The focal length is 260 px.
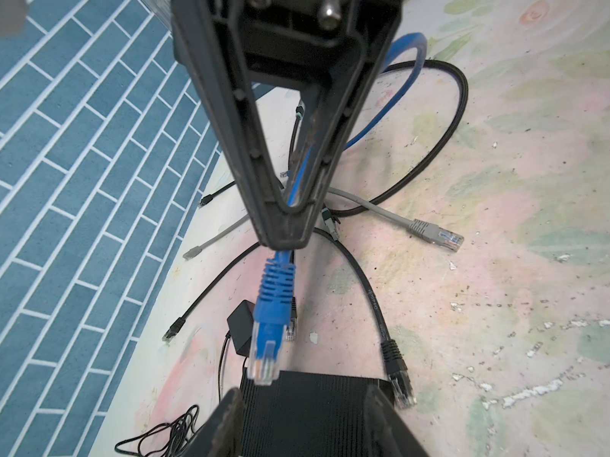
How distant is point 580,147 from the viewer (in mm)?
199

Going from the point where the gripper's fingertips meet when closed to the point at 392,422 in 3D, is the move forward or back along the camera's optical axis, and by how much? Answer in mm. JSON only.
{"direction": "back", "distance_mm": 20}

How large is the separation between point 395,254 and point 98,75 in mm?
632

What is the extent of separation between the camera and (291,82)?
0.104 meters

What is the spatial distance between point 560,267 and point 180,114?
720mm

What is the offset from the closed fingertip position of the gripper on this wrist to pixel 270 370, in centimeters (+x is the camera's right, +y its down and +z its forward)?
(-1.1, -0.8, 0.4)

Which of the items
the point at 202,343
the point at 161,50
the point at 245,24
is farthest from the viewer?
the point at 161,50

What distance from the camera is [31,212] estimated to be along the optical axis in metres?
0.408

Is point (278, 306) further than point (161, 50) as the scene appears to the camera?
No

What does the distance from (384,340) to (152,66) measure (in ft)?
2.338

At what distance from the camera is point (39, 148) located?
0.429 m

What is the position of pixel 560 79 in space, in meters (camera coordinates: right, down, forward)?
(0.219, -0.118, 0.236)

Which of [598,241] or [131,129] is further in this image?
[131,129]

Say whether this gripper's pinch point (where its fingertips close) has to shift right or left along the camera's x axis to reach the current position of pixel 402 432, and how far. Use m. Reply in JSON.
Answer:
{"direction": "right", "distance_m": 0.029}

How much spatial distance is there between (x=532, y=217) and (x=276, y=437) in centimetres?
25.1

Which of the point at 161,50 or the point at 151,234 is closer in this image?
the point at 151,234

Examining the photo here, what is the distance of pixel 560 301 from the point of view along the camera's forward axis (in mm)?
160

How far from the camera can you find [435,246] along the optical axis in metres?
0.225

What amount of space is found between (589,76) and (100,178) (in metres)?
0.677

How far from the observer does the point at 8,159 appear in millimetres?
399

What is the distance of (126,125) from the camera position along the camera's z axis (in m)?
0.538

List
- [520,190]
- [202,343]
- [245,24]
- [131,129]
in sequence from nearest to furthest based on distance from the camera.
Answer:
[245,24]
[520,190]
[202,343]
[131,129]

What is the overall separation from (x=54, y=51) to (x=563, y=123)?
0.724 m

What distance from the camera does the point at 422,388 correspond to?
0.177 meters

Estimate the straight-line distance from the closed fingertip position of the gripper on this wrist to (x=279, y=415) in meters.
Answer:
0.143

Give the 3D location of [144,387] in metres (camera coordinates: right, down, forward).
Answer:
(-0.259, 0.238, 0.388)

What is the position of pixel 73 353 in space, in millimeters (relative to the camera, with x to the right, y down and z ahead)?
(-403, 202, 421)
